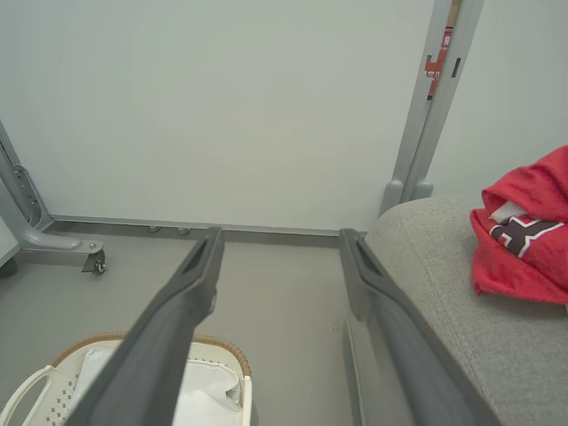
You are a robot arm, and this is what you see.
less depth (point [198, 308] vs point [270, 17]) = Point [198, 308]
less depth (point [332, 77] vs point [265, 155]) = Point [332, 77]
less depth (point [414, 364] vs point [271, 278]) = Point [414, 364]
